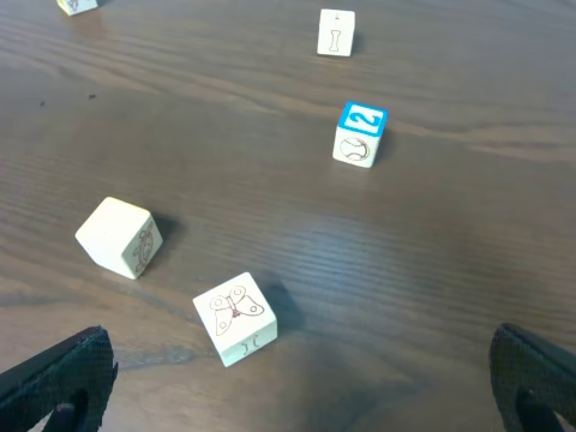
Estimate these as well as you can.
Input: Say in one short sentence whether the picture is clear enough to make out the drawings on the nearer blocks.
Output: Yes, the picture is clear enough to make out the drawings on the nearer blocks.
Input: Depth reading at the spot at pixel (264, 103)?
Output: 314 mm
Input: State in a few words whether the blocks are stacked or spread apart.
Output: Spread apart
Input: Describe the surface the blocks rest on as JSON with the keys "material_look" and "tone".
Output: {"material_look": "wood grain", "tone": "dark brown"}
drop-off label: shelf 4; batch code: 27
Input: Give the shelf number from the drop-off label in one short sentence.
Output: The drop-off label says shelf 4.
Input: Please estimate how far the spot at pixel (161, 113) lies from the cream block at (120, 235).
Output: 137 mm
